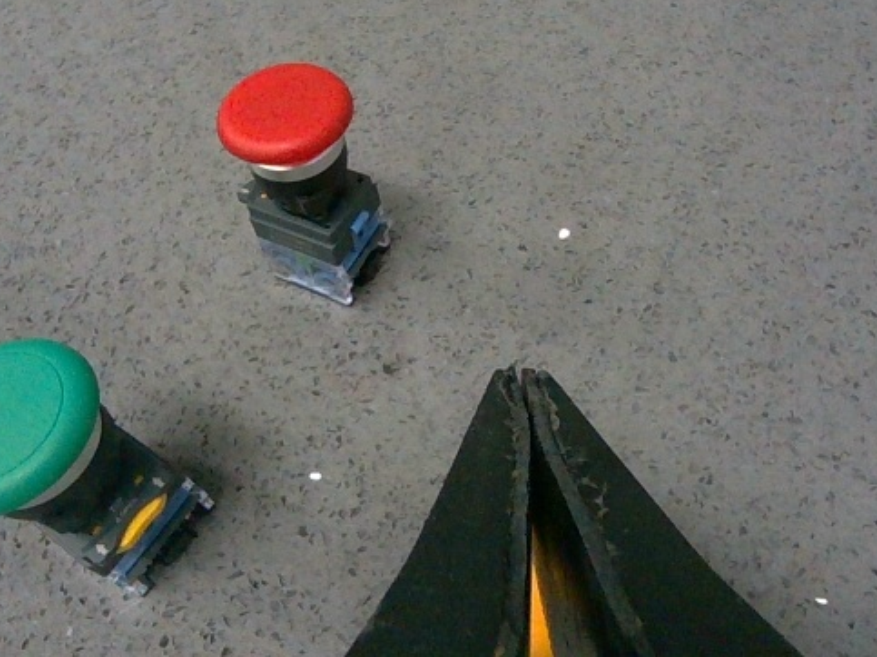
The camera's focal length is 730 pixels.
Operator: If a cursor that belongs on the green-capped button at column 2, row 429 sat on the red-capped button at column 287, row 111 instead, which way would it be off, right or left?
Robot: right
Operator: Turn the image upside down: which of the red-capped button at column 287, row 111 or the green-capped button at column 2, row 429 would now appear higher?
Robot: the green-capped button
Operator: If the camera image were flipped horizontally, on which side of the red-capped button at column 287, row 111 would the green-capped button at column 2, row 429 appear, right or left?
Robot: right
